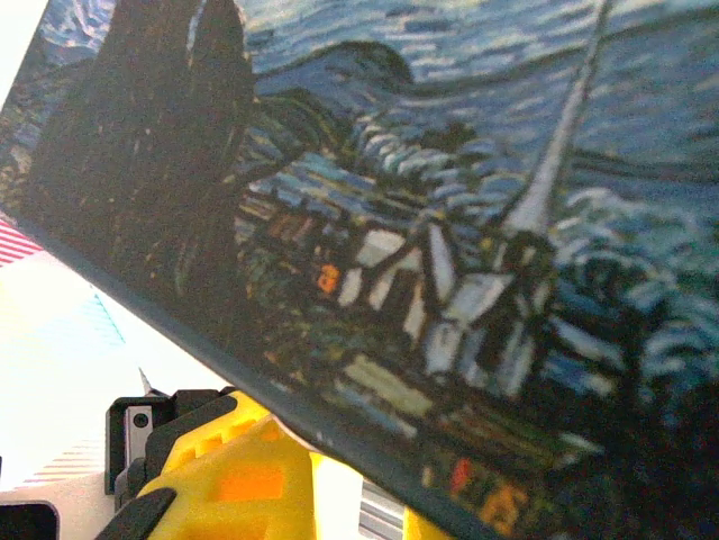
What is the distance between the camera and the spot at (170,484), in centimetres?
6.5 centimetres
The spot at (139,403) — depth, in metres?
0.181 metres
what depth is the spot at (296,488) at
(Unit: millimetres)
64 millimetres
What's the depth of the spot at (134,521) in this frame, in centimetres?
5.7 centimetres
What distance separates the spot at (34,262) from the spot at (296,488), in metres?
0.676 metres
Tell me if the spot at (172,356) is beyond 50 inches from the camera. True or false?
False
